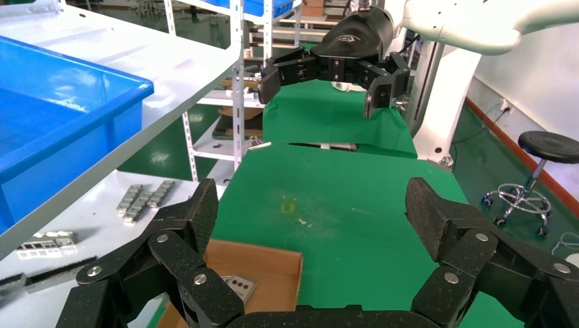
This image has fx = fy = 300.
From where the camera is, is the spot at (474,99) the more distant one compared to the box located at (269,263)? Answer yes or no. yes
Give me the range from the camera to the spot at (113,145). 0.34m
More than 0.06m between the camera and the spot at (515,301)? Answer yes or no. yes
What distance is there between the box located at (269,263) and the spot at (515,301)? 0.46m
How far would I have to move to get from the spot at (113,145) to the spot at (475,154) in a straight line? 2.98m
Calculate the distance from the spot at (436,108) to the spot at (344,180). 1.30m
